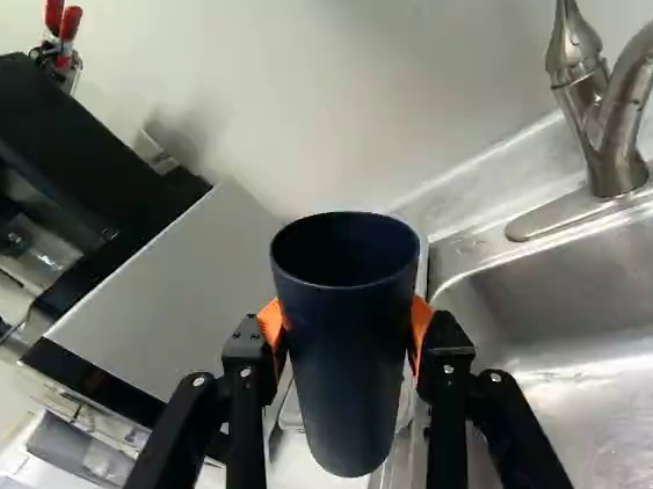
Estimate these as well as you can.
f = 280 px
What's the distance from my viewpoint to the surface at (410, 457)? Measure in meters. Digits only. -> 0.271
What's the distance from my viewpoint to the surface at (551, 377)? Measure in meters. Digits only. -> 0.388
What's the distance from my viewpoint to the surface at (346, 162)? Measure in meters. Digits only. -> 0.511
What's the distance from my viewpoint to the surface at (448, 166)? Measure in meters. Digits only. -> 0.454
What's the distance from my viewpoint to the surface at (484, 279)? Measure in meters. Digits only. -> 0.384
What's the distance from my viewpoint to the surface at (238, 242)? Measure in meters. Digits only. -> 0.478
